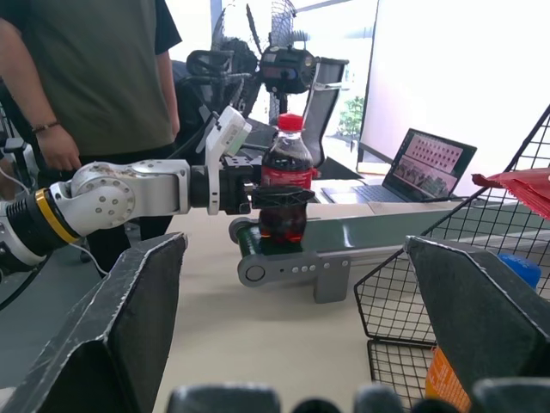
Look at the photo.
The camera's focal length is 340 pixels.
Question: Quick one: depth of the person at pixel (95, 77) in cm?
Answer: 89.7

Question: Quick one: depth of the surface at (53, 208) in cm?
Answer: 31.1

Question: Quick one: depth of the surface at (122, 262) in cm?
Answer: 7.3

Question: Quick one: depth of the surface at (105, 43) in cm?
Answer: 88.6

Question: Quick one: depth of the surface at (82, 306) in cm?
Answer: 6.3

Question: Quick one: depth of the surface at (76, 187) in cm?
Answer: 31.7

